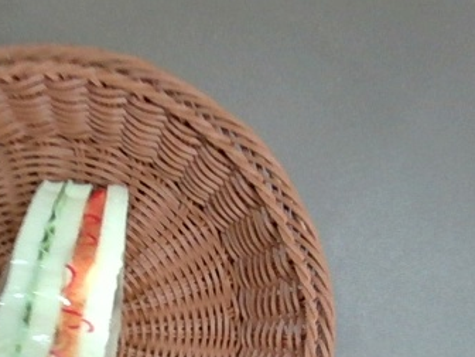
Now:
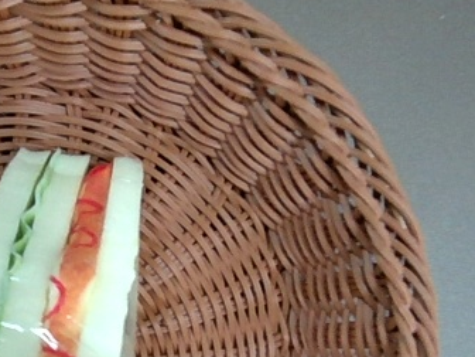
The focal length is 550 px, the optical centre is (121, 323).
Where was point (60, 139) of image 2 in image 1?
[70, 172]
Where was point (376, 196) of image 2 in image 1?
[285, 208]
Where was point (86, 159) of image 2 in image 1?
[89, 187]
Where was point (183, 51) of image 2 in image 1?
[152, 115]
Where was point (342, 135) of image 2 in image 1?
[260, 168]
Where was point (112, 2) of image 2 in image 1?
[104, 87]
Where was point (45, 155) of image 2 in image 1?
[61, 184]
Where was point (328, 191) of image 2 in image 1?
[254, 205]
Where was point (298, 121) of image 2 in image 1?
[230, 160]
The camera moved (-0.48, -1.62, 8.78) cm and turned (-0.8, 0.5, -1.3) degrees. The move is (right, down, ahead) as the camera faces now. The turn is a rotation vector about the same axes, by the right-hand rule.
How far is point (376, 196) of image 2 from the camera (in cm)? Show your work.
In image 1: (285, 208)
Lens distortion: small
Corrected for the turn = (285, 208) rotated by (0.8, -0.5, 1.3) degrees = (283, 204)
Shift in x = 283 − 376 = -93 px
Pixels from centre = 283 − 121 = 162 px
Depth = (focal length × move right − pixels from centre × move ahead) / shift = (550 × (-0.48) − 162 × 8.78) / (-93) = (-264 − 1422.36) / (-93) = -1686.36 / (-93) = 18.1 cm
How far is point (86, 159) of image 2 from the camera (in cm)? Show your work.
In image 1: (89, 187)
Lens distortion: small
Corrected for the turn = (89, 187) rotated by (0.8, -0.5, 1.3) degrees = (87, 178)
Shift in y = 178 − 159 = 19 px
Pixels from centre = 178 − 323 = -145 px
Depth = (focal length × move down − pixels from centre × move ahead) / shift = (550 × (-1.62) − (-145) × 8.78) / 19 = (-891 − (-1273.1)) / 19 = 382.1 / 19 = 20.1 cm
